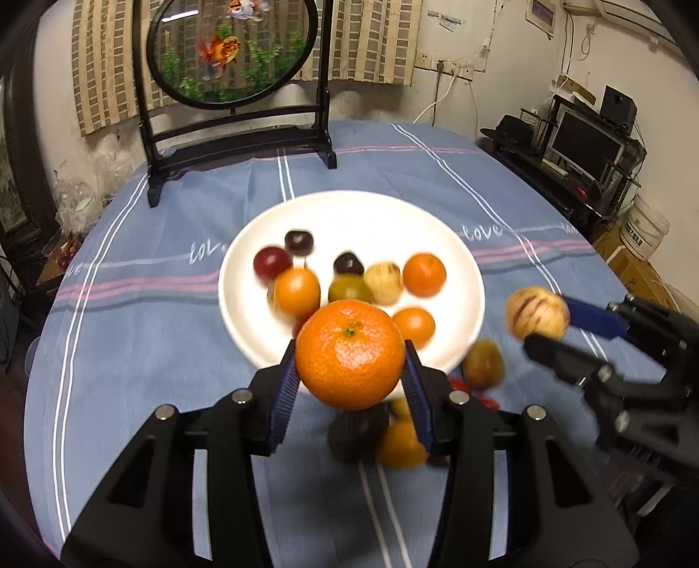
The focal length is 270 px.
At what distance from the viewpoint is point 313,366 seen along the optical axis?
0.094 meters

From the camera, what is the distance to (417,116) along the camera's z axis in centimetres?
109.0

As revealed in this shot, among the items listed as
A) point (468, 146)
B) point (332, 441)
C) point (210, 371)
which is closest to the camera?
point (332, 441)

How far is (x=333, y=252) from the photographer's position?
0.298 metres

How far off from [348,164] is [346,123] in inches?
9.61

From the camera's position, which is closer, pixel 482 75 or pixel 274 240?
pixel 274 240

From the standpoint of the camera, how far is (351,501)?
0.458ft

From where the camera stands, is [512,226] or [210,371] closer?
[210,371]

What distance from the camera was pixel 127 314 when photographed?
215 millimetres

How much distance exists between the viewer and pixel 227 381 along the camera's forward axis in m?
0.193

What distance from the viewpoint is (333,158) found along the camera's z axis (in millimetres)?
461

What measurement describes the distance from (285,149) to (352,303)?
20.48 inches

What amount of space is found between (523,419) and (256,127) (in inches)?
47.10

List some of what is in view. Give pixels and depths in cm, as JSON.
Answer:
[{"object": "tangerine", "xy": [351, 353], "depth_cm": 9.2}, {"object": "white plate", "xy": [463, 262], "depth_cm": 27.1}]

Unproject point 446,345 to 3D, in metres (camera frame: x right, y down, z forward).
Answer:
(0.084, 0.059, 0.217)

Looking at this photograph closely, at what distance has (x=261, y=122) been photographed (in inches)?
37.02

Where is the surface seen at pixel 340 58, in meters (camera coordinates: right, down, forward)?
(-0.033, -0.854, 0.795)

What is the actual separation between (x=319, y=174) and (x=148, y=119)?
34.9 centimetres
